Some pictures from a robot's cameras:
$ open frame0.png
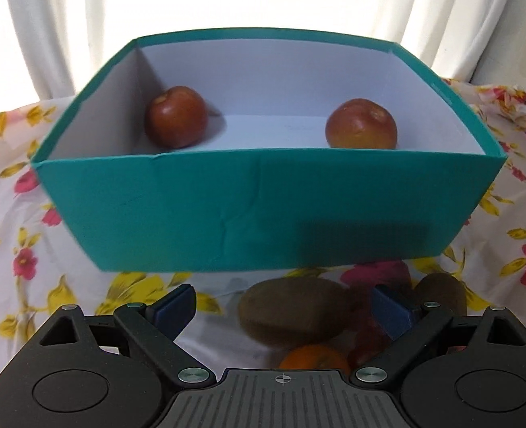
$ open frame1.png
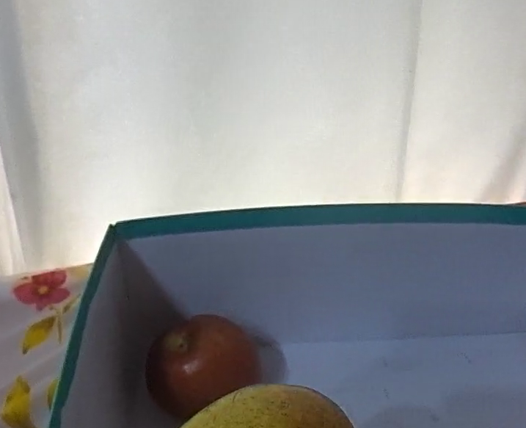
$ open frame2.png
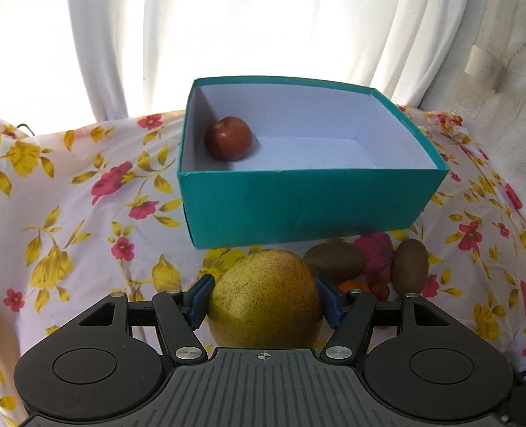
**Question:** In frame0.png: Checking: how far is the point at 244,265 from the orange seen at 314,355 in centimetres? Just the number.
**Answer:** 8.3

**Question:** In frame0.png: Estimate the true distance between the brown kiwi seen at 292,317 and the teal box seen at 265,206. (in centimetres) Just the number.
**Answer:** 6.4

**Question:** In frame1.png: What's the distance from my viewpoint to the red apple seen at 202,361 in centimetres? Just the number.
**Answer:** 29.8

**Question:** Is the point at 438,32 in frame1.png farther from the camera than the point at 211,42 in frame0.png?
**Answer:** Yes.

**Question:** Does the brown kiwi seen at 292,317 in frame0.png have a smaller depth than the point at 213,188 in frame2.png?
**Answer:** Yes.

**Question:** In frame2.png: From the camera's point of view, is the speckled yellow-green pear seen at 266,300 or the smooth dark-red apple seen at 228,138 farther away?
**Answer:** smooth dark-red apple

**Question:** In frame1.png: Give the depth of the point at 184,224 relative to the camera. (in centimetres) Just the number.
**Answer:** 31.1

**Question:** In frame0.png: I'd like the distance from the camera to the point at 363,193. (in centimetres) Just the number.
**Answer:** 15.7

